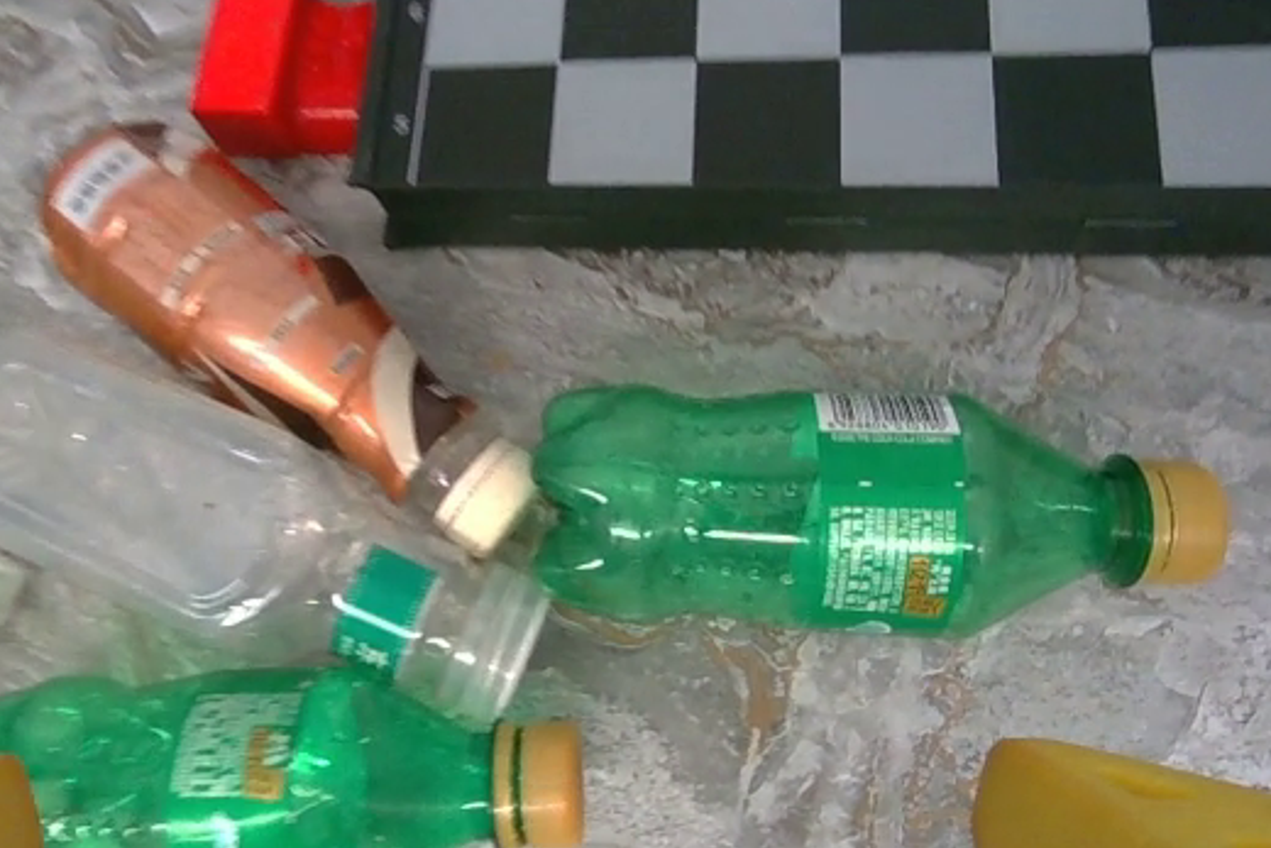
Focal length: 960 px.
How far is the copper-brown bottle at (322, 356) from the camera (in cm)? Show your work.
True size ≈ 16.2 cm
Opposite edges: (67, 157), (522, 511)
Size in the image = √((522 - 67)² + (511 - 157)²) = 576 px
Distance = focal length × true size / size in the image = 960 × 16.2 / 576 = 27.0 cm
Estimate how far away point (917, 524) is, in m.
0.210
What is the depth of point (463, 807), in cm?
22.8
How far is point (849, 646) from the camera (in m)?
0.263
